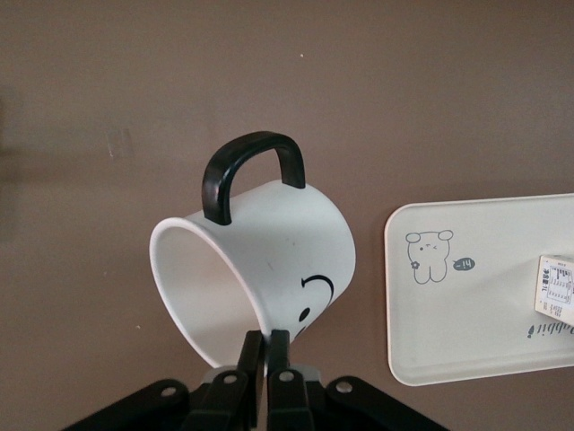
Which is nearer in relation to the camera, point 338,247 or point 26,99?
point 338,247

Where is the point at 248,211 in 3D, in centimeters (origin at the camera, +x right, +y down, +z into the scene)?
(-1.8, -0.4, 15.6)

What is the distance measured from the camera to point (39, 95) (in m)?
0.35

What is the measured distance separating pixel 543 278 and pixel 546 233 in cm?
5.7

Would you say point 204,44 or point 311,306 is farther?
point 204,44

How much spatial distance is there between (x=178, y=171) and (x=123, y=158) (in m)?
0.06

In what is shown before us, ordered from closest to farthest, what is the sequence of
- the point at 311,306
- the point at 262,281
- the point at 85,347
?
1. the point at 262,281
2. the point at 311,306
3. the point at 85,347

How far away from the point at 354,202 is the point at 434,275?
0.432 ft

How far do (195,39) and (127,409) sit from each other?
362mm

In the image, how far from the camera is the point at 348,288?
40.4cm

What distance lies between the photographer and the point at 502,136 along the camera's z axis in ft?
1.35

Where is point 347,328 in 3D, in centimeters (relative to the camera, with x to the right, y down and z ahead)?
(6.8, 12.8, 40.8)

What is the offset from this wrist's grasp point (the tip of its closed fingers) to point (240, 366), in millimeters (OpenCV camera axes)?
(-8, -8, -36)

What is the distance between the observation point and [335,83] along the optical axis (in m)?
0.38

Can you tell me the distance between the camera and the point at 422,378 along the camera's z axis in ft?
1.37

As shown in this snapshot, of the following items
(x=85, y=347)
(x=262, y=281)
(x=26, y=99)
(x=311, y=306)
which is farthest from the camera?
(x=85, y=347)

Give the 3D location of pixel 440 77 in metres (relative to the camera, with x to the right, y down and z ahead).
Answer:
(0.173, -0.163, 0.396)

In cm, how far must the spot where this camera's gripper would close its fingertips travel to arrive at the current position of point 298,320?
2.3

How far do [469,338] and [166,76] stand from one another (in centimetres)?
46.4

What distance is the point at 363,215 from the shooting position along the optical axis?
39.9 centimetres

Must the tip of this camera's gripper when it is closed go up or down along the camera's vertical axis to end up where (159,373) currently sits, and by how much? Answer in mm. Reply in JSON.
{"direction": "down", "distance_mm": 111}

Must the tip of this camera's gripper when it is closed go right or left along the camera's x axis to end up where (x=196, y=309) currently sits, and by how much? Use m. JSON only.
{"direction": "left", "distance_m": 0.042}

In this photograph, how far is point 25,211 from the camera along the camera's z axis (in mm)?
357

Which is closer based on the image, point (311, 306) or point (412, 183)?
point (311, 306)

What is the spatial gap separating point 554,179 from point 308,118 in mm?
315

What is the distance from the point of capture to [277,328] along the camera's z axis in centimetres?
15.0

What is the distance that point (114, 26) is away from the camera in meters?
0.35
